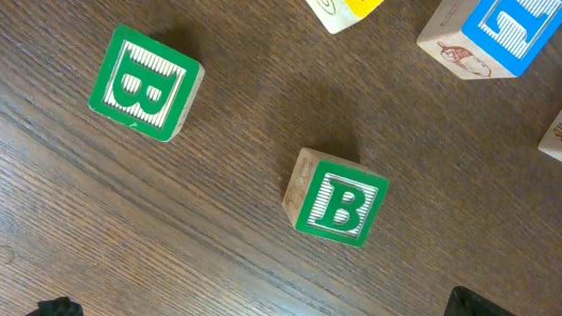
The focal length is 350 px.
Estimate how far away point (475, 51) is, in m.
0.13
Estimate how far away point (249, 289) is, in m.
0.18
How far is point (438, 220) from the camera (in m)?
0.17
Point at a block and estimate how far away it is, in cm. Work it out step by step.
Pixel: (151, 76)
Endpoints: (102, 65), (190, 104)
Span in the image = √((190 - 102)² + (104 - 65)²) = 96 px
Actual span ≈ 3.1 cm
Depth = focal length × actual span / span in the image = 350 × 3.1 / 96 = 11.3 cm
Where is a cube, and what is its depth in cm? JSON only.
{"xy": [485, 36], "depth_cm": 12.1}
